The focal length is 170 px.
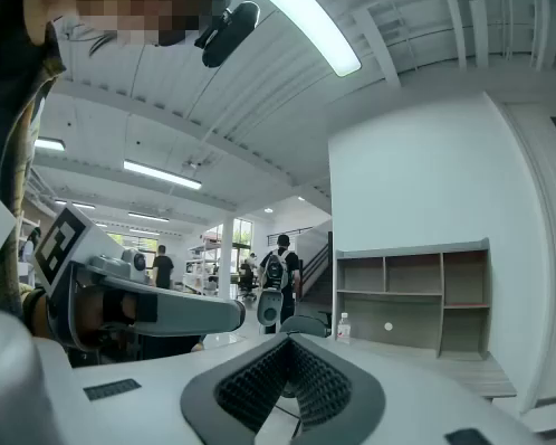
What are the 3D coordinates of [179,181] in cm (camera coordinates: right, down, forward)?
(-155.8, -67.6, 250.4)

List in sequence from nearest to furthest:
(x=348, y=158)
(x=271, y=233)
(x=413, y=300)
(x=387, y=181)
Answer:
(x=413, y=300)
(x=387, y=181)
(x=348, y=158)
(x=271, y=233)

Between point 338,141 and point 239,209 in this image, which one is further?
point 239,209

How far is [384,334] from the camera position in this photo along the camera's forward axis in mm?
789

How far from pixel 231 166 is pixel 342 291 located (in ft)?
8.981

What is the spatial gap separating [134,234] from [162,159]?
3473 mm

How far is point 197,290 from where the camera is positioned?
427.9 cm

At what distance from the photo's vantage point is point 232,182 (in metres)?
3.496

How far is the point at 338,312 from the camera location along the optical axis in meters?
0.973

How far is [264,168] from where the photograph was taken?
2.747 meters

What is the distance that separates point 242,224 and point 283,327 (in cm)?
400.5

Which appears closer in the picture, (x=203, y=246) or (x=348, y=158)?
(x=348, y=158)

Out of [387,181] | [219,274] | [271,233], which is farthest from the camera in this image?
[271,233]

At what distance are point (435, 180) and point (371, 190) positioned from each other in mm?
446

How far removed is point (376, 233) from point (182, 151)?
9.476ft

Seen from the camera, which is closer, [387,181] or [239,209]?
[387,181]

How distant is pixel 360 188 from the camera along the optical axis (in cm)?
120.5

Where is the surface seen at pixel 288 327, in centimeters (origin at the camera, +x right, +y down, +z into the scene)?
(8.3, 89.6, 127.8)

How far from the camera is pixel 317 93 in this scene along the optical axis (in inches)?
61.91

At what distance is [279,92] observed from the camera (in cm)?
160.1

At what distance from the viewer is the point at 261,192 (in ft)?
12.936

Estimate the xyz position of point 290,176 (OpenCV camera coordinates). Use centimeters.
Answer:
(23.7, -88.6, 320.2)

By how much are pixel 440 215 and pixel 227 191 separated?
3851 millimetres
